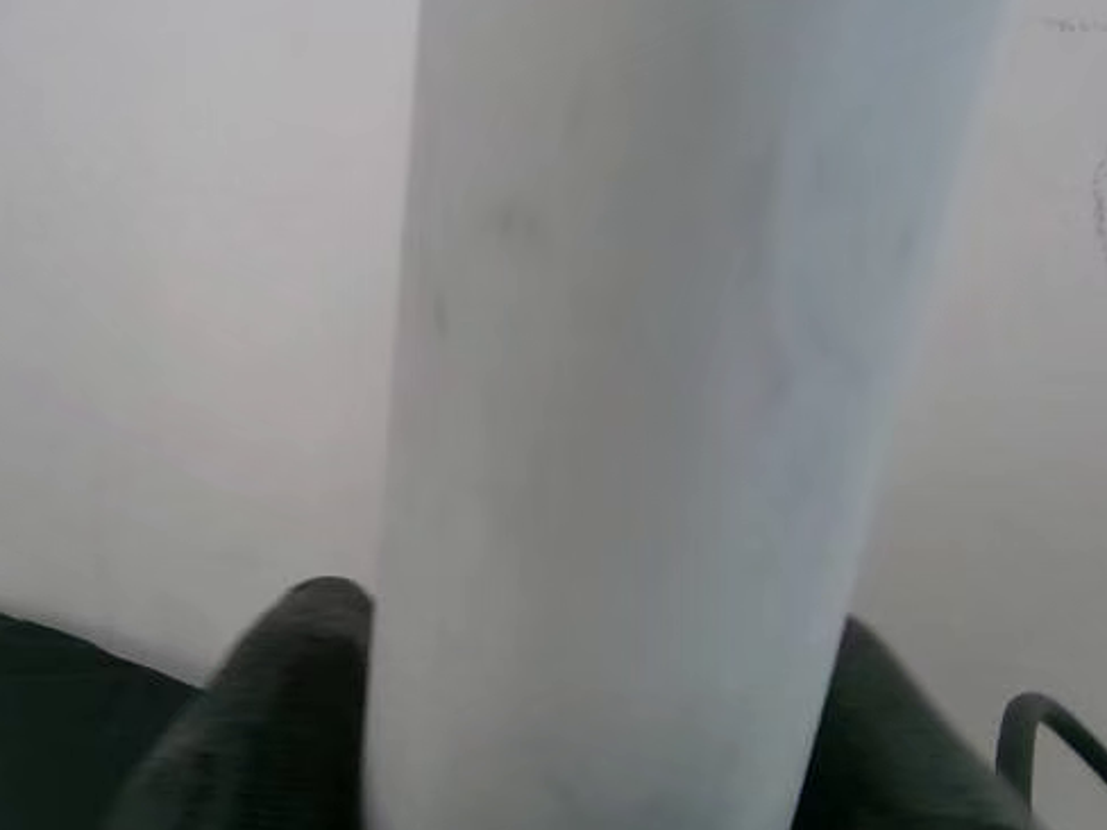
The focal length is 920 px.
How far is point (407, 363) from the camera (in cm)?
6.4
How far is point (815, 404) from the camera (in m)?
0.062
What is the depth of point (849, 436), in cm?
6.2
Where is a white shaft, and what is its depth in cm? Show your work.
Position in the image: (681, 162)
Opposite edges: (392, 479), (864, 515)
Size in the image = √((864 − 392)² + (515 − 479)²) = 473 px
Actual size ≈ 3.2 cm
Depth = focal length × actual size ÷ size in the image = 920 × 3.2 ÷ 473 = 6.2 cm
